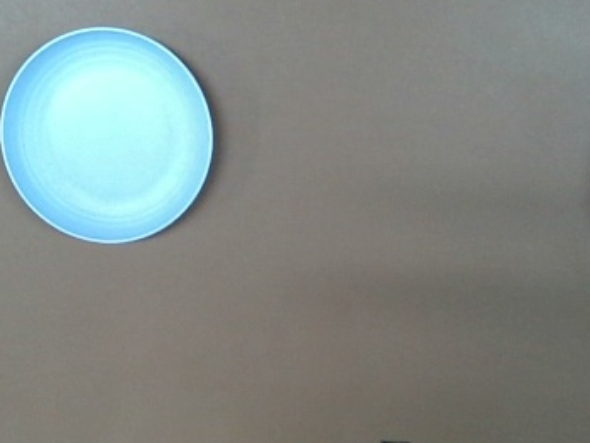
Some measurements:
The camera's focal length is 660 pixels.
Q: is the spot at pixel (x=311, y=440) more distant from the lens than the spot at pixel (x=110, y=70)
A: yes
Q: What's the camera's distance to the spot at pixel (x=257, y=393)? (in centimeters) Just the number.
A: 68.4
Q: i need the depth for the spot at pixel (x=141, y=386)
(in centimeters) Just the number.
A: 67.5
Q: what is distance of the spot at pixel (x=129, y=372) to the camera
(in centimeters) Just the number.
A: 67.1
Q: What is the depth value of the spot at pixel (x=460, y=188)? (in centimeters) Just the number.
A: 65.3
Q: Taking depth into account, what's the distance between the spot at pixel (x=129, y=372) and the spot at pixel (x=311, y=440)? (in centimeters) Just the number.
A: 20.7
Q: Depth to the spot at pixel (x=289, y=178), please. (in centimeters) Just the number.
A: 63.9
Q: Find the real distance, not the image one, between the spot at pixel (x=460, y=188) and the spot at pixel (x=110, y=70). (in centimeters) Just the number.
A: 35.2
